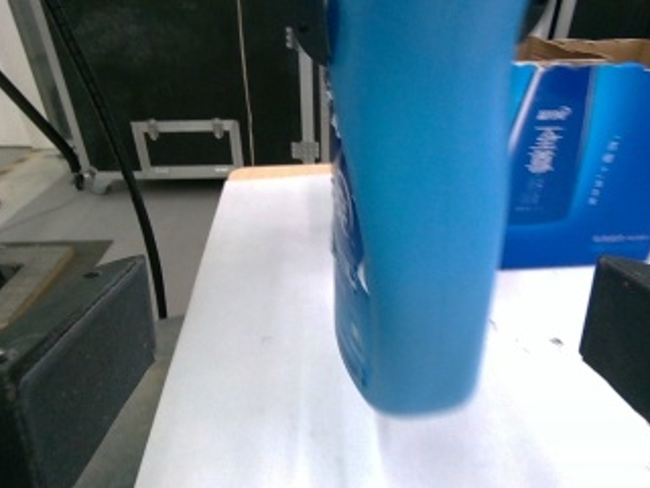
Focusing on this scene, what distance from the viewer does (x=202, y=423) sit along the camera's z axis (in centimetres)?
24.5

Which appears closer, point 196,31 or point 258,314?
point 258,314

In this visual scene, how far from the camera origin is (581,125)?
30.2 cm

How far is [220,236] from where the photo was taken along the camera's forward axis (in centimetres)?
42.1

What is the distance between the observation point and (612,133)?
30.6 cm

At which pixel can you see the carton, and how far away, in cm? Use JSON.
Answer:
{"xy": [598, 153], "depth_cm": 31.4}

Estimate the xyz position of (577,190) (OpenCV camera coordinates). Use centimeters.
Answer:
(19.0, -4.0, 32.9)

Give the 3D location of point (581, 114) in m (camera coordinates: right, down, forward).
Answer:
(0.175, -0.088, 0.298)

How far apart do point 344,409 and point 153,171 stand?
5.762 feet

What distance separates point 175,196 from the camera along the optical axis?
6.263 ft

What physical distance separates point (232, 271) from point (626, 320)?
318 millimetres

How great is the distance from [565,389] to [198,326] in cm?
24.1

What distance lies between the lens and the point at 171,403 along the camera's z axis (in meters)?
0.257

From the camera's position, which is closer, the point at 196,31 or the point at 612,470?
the point at 612,470

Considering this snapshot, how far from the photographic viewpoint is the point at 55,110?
6.820ft

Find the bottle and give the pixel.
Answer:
(415,204)

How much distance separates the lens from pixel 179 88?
1.653 meters

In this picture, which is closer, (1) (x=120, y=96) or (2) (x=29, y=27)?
(1) (x=120, y=96)

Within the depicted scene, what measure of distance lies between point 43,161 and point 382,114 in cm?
267.2
